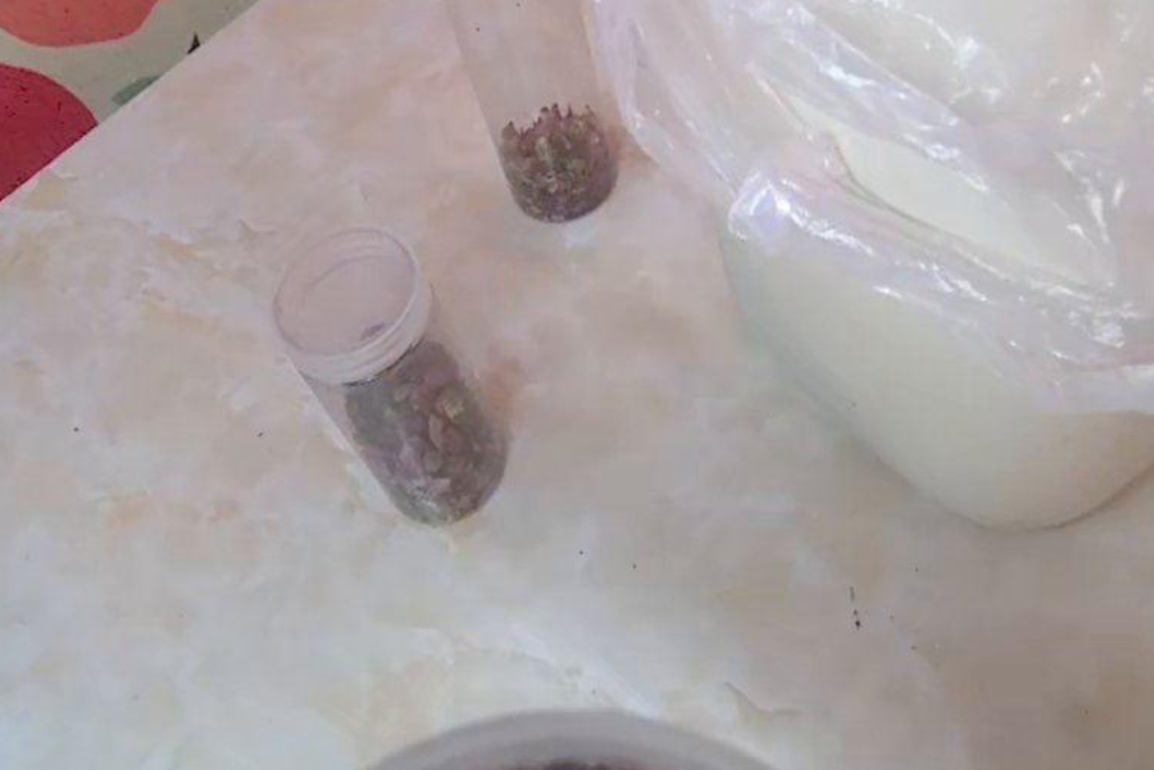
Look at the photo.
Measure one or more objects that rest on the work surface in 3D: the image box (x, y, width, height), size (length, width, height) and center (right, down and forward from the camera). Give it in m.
- small clear spice vial: [273, 228, 232, 298]; [0.055, 0.050, 0.116]; [-0.065, 0.007, 0.395] m

